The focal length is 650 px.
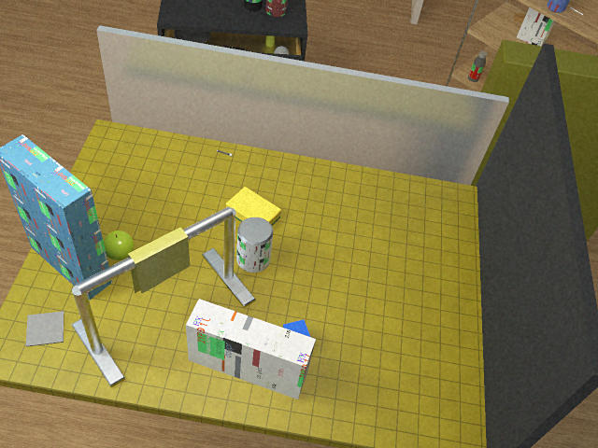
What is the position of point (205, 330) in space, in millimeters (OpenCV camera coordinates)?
(-167, 190, 1147)

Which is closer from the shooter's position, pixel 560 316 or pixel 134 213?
pixel 560 316

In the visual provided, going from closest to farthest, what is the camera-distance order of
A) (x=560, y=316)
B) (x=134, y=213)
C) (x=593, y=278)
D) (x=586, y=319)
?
(x=586, y=319), (x=560, y=316), (x=134, y=213), (x=593, y=278)

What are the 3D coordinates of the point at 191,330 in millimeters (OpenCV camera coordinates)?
(-194, 193, 1163)

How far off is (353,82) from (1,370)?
99.7 cm

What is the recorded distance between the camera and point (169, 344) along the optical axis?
1280mm

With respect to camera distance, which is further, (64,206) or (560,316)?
(64,206)

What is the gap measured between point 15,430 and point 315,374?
1249mm

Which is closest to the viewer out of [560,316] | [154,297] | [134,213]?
[560,316]

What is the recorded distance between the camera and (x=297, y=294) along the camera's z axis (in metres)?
1.382

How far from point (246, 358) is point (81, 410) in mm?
1158

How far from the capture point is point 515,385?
44.27 inches

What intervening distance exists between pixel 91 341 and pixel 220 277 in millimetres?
304

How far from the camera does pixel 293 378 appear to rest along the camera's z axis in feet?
3.850

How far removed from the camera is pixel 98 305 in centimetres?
131.8

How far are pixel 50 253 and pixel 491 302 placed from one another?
0.910 metres

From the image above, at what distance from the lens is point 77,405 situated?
2102mm

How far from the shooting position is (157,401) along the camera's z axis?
47.51 inches

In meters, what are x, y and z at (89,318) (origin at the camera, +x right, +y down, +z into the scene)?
(-0.369, 0.167, 1.135)

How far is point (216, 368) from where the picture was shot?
124.8cm

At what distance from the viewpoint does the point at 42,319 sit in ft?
4.209

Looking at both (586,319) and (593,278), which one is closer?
(586,319)

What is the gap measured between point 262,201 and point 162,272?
0.384 metres
